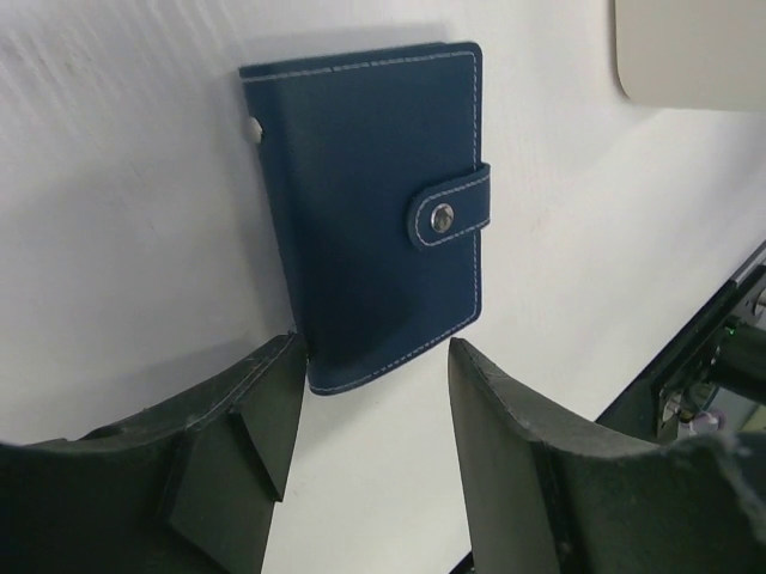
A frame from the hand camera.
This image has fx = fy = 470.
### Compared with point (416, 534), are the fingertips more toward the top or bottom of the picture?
top

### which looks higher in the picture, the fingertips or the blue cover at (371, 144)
the blue cover at (371, 144)

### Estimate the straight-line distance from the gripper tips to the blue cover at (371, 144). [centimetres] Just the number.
5.9

